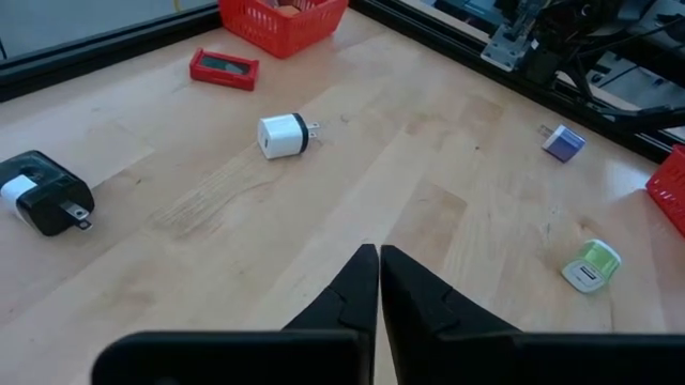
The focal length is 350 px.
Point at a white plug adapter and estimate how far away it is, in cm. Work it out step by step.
Location: (283, 136)
Edges: (258, 139), (311, 131)
Size in the image = √((311 − 258)² + (139 − 131)²) = 54 px
True size ≈ 4.5 cm
Distance from the camera = focal length × true size ÷ size in the image = 350 × 4.5 ÷ 54 = 29.2 cm
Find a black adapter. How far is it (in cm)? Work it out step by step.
Location: (43, 193)
Edges: (26, 221), (65, 168)
Size in the image = √((65 − 26)² + (221 − 168)²) = 66 px
True size ≈ 3.5 cm
Distance from the camera = focal length × true size ÷ size in the image = 350 × 3.5 ÷ 66 = 18.6 cm
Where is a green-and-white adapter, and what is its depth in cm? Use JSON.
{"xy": [591, 265], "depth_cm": 27.2}
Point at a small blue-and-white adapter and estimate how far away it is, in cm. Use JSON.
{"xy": [563, 143], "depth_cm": 40.0}
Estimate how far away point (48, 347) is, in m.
0.171
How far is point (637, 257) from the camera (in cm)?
33.3
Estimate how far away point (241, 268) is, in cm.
22.4
